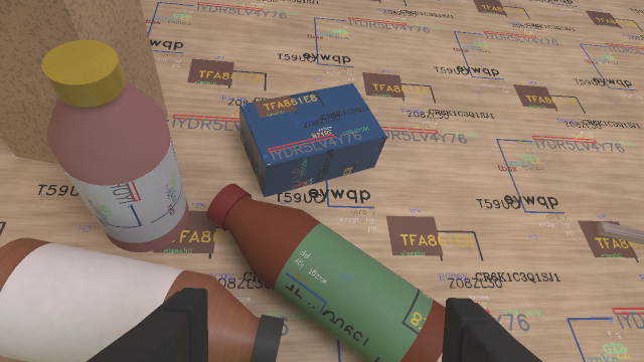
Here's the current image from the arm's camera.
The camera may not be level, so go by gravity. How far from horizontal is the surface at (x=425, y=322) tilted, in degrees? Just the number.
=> 3
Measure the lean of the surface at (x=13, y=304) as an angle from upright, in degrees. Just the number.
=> 68
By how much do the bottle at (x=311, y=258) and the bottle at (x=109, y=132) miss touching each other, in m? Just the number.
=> 0.019
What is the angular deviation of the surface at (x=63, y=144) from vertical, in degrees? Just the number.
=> 30
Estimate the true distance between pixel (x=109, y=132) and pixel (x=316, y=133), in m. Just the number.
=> 0.148
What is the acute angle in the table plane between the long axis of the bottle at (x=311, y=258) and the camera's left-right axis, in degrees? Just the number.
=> 35
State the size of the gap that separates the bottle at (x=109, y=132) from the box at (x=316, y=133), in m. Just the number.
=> 0.055
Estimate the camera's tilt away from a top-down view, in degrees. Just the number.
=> 36
